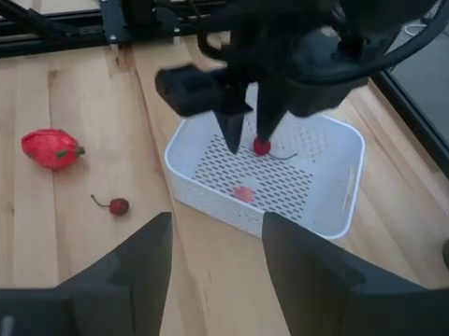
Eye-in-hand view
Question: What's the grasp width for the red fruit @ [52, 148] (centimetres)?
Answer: 5.4 cm

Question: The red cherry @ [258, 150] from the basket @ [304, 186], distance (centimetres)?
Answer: 7.5 cm

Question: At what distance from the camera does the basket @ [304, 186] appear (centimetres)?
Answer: 39.4 cm

